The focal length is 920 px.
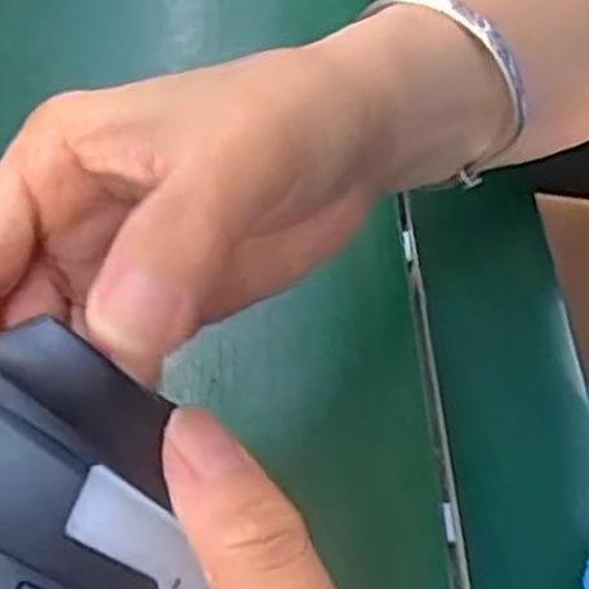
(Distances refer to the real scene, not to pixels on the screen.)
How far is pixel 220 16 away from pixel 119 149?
0.251 meters

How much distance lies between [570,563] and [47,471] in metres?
0.188

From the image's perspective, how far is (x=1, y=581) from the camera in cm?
15.1

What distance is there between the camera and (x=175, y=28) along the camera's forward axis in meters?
0.423

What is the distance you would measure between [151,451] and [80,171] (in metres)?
0.064

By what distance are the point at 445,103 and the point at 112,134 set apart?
10.3 centimetres

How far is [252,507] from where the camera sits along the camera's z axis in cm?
16.1

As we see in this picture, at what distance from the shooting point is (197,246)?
0.167 meters

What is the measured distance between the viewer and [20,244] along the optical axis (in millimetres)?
193

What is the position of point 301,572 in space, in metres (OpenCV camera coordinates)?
(0.001, 0.048, 0.158)

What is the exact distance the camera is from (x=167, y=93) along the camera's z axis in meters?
0.205

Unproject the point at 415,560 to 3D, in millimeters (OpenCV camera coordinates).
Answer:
(41, 93, 325)

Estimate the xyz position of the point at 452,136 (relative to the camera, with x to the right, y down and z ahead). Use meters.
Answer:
(0.045, -0.045, 0.270)

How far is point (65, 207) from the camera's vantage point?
0.199m

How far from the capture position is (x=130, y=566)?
164 mm

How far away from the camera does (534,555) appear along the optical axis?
29.0cm
